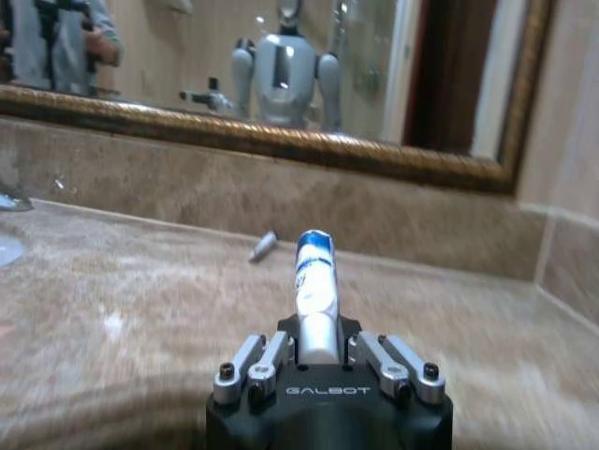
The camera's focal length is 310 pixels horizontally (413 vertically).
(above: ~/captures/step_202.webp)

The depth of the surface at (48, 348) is 302 mm.
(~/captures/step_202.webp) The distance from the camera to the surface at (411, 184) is 591 mm.
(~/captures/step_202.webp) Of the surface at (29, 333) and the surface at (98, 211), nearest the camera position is the surface at (29, 333).
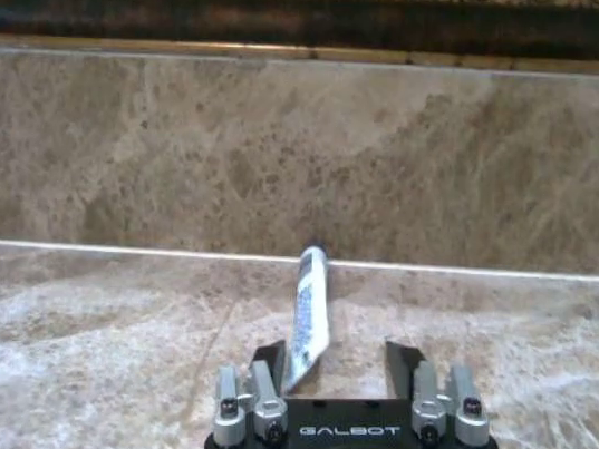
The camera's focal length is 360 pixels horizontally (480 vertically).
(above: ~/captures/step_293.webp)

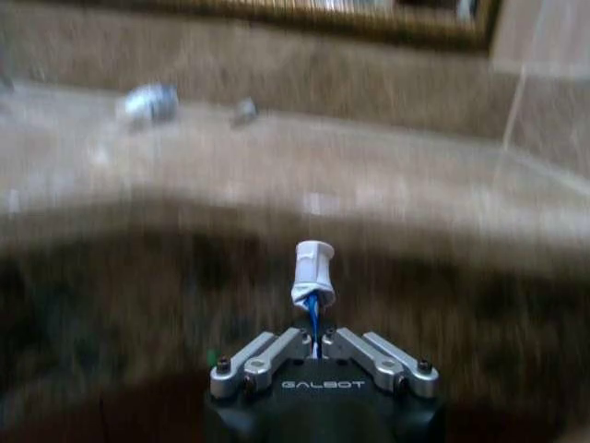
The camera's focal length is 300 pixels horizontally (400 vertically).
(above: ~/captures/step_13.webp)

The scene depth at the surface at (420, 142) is 604 mm.
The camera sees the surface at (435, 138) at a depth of 607 mm.
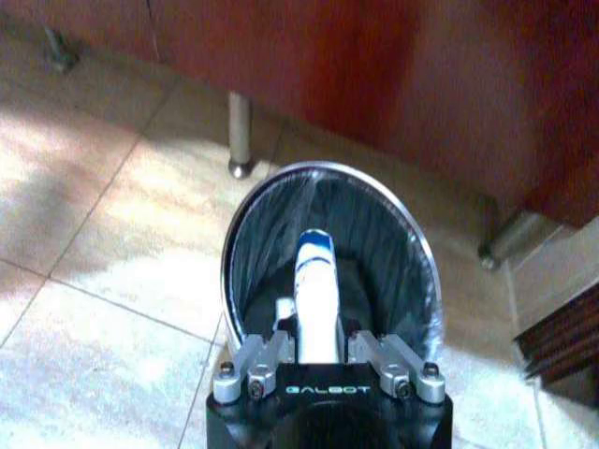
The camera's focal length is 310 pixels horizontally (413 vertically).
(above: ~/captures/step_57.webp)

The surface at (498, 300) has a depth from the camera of 687 mm.
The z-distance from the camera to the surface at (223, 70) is 522 mm.
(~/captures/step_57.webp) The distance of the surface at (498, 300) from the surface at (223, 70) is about 688 mm.
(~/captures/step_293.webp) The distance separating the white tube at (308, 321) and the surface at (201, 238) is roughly 126 mm.
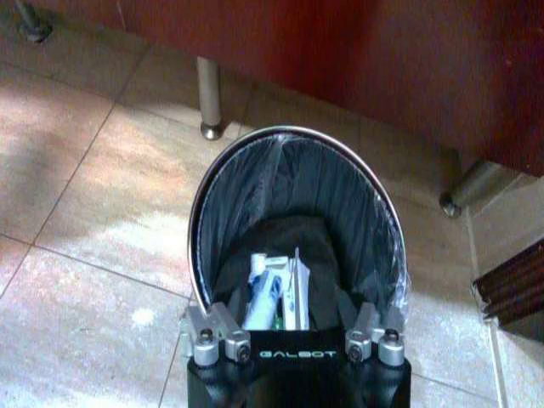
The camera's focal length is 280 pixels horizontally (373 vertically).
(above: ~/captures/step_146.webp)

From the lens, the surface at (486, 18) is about 368 mm away.
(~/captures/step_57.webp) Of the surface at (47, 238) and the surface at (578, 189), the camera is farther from the surface at (47, 238).
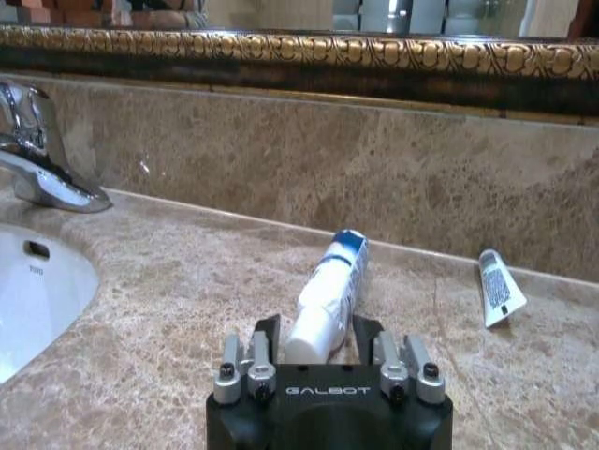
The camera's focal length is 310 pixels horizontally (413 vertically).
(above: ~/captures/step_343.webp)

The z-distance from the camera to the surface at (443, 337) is 248 mm.
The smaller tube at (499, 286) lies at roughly 269 mm from the camera.
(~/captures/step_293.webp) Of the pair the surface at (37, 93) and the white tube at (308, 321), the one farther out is the surface at (37, 93).
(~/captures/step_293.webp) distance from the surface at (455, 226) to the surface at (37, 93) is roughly 323 mm
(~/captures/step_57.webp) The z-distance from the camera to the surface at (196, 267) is 609 mm.
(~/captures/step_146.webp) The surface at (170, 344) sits 498 mm from the camera.
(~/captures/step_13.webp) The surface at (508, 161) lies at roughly 559 mm from the camera.
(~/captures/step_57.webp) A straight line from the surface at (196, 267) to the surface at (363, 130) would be 377 mm long.
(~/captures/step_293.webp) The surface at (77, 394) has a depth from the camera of 207 mm.
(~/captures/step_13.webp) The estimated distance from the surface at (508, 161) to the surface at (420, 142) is 158 mm.
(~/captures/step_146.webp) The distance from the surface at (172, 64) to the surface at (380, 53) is 568 mm.
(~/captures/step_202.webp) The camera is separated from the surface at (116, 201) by 636 mm.
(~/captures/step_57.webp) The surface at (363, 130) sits 527 mm from the camera.
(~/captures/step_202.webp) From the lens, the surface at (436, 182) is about 596 mm away.
